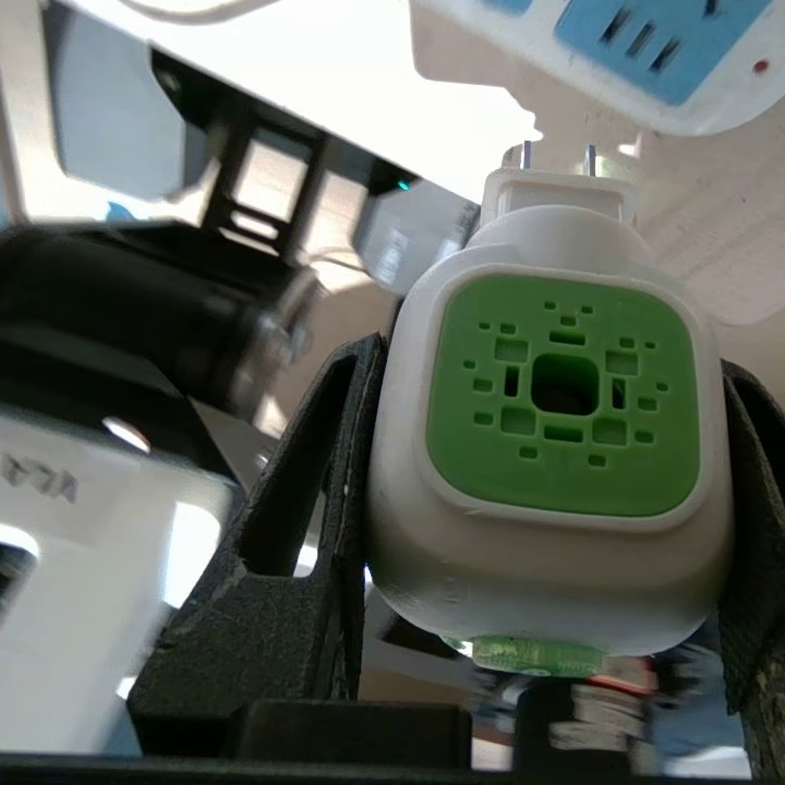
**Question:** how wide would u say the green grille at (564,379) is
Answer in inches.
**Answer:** 1.5 in

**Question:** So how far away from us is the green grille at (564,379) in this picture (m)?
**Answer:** 0.108 m

